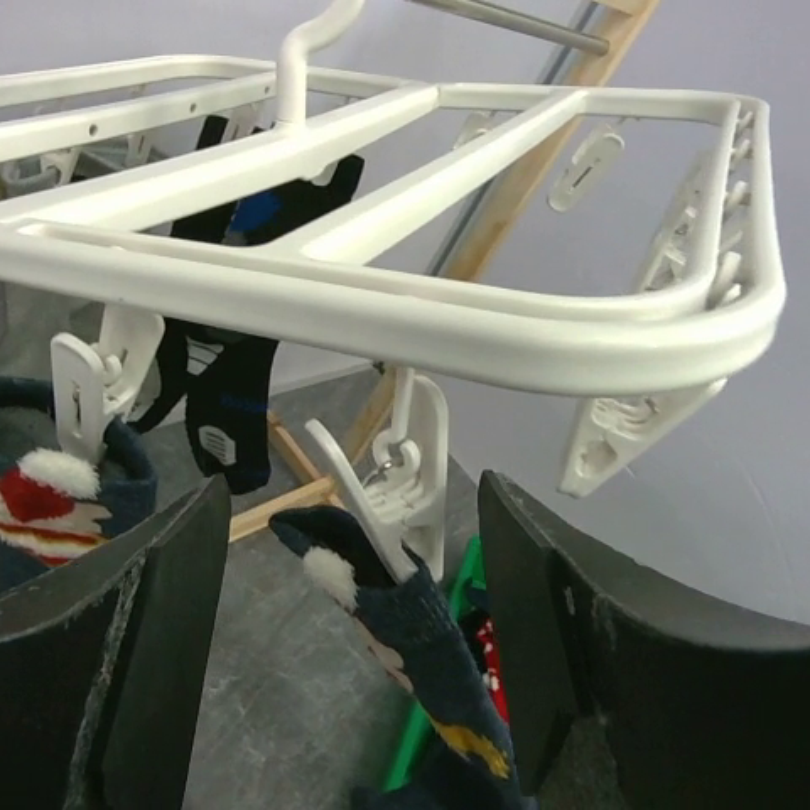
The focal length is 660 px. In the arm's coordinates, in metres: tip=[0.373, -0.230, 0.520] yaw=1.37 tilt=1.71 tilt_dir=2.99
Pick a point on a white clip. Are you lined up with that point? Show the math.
White clip: at (397, 507)
Spot straight below the gripper: (353, 490)
Offset right in the picture: about 0.019 m
Offset up in the picture: about 0.015 m, after correcting for the viewing angle (in raw pixels, the point is below the landing spot)
Picture right, in the arm's axes = (cos(yaw), sin(yaw)) = (cos(1.37), sin(1.37)) = (0.199, 0.980)
Picture up, in the arm's axes = (-sin(yaw), cos(yaw)) = (-0.980, 0.199)
Move = offset right * picture right + offset up * picture up = 0.019 * (0.199, 0.980) + 0.015 * (-0.980, 0.199) = (-0.011, 0.022) m
Goal = tip + move = (0.373, -0.230) + (-0.011, 0.022) = (0.362, -0.208) m
Distance to move = sqrt((-0.011)^2 + 0.022^2) = 0.025 m
Lined up (within 0.02 m)? 0.025 >= 0.02, so no
